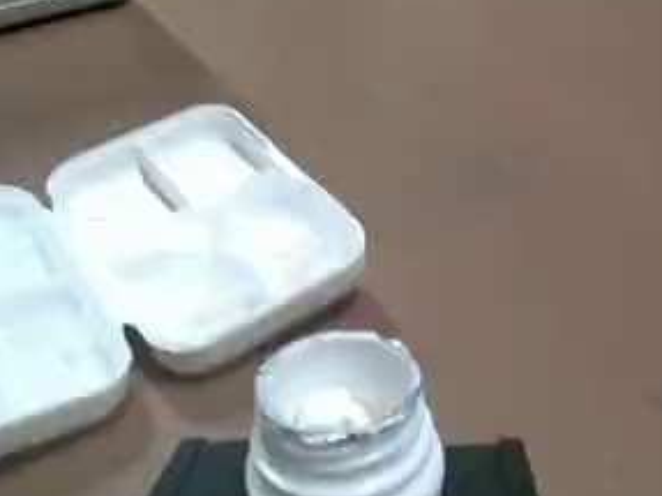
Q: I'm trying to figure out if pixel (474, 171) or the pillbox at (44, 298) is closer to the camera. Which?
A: the pillbox at (44, 298)
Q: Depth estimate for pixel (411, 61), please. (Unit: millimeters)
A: 423 mm
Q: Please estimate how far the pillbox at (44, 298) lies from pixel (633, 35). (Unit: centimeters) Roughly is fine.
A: 32 cm
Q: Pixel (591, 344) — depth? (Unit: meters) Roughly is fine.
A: 0.28 m
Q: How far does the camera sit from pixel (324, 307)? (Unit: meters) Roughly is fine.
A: 0.28 m
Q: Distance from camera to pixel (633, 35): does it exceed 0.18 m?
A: yes
